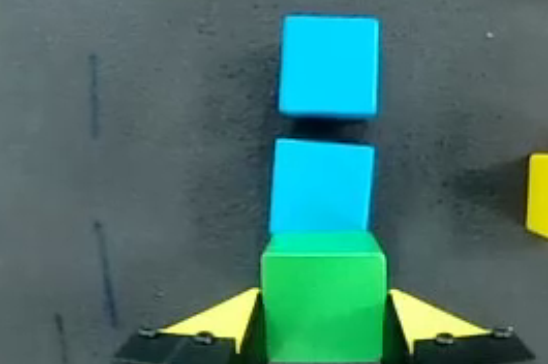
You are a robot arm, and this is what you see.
Quick check: is the blue cube at x=329, y=50 more than 0.07 m wide? (Y/N)
N
How should the blue cube at x=329, y=50 be displaced, using the camera's left/right, up/down and forward/back directions, so that it sits where the green cube at x=325, y=278 is?
left: 0.001 m; down: 0.059 m; back: 0.033 m
